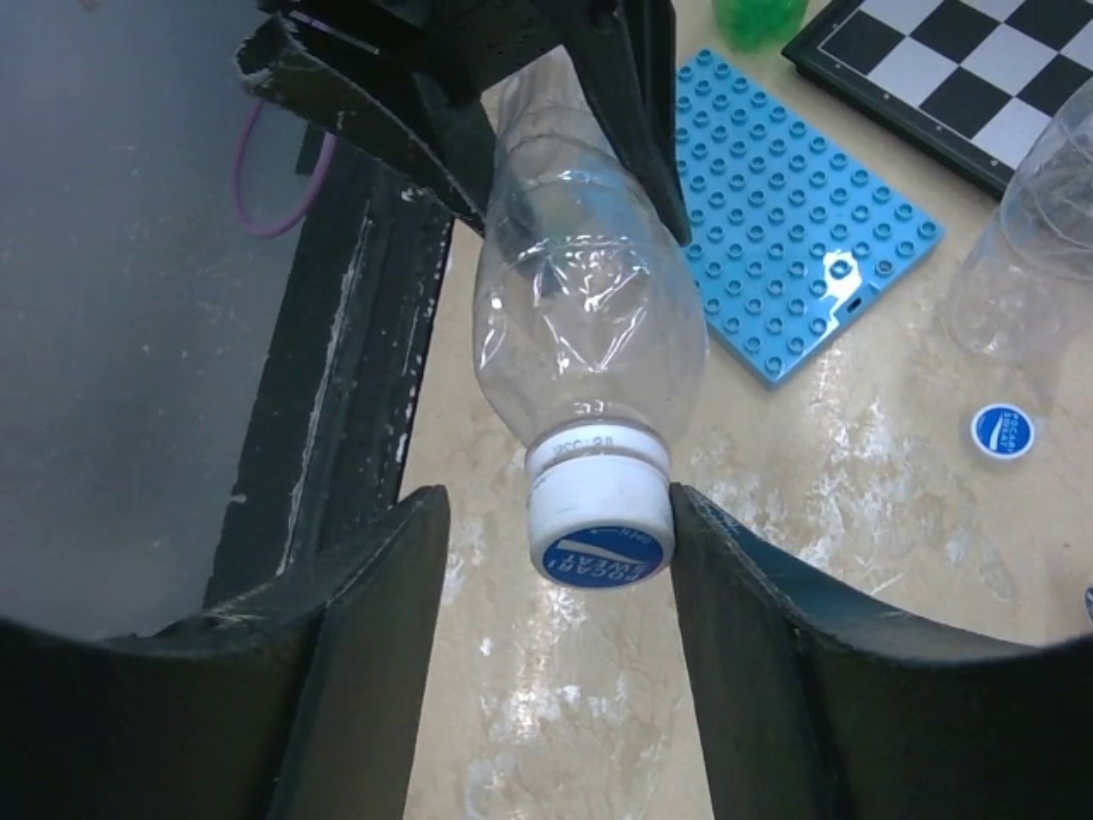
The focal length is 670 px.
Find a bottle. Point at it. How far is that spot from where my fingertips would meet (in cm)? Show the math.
Where the fingertips would meet: at (553, 501), depth: about 14.9 cm
Bottle: at (590, 325), depth: about 14.8 cm
Ahead = object depth - fingertip depth = 14.8 - 14.9 = -0.1 cm
Right of the fingertips: about 0.8 cm
Down from the fingertips: about -3.9 cm
Distance = sqrt(ahead^2 + right^2 + down^2) = sqrt((-0.1)^2 + 0.8^2 + (-3.9)^2) = 4.0 cm
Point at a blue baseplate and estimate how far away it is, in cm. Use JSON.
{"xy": [803, 234], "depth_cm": 37.4}
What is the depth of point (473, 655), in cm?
37.7
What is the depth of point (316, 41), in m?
0.167
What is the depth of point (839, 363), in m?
0.373
